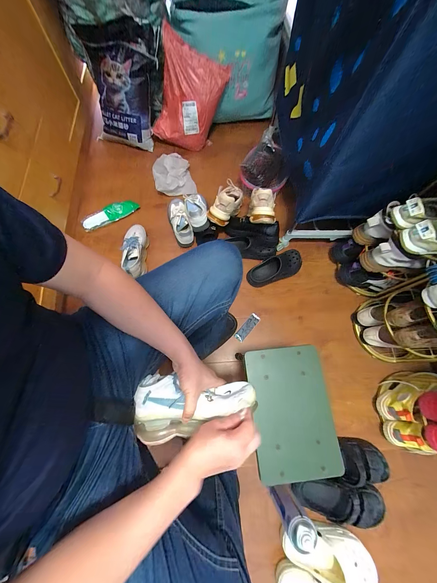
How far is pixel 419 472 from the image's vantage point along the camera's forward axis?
0.738 meters

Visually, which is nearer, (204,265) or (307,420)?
(204,265)

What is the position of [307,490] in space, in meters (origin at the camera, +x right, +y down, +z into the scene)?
(0.282, 0.628, 0.682)

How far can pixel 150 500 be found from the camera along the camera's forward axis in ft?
0.983

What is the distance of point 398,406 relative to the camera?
27.53 inches

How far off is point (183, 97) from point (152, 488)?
4.536 feet

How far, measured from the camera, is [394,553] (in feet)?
2.132

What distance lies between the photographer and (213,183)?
4.181ft

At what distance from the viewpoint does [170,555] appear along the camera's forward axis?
32.3cm

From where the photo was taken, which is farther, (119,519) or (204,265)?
(204,265)

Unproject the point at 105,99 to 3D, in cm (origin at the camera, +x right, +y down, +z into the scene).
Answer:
(-52.2, -88.1, 99.1)

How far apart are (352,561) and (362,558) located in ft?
0.108

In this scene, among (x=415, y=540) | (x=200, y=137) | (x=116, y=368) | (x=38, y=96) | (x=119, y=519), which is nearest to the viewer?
(x=119, y=519)

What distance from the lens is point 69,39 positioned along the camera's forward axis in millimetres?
959

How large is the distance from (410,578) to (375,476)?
11.13 inches

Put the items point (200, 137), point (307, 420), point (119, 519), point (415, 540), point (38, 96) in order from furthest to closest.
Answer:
point (200, 137)
point (38, 96)
point (415, 540)
point (307, 420)
point (119, 519)

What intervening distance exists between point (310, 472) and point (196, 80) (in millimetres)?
1484

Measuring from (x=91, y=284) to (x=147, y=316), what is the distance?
0.356 feet

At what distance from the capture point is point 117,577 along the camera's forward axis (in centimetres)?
25.7

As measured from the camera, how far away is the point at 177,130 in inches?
42.61

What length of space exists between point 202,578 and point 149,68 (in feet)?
4.834

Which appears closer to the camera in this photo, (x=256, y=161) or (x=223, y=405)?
(x=223, y=405)

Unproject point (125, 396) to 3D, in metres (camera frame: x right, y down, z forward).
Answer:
(-0.182, 0.207, 0.423)
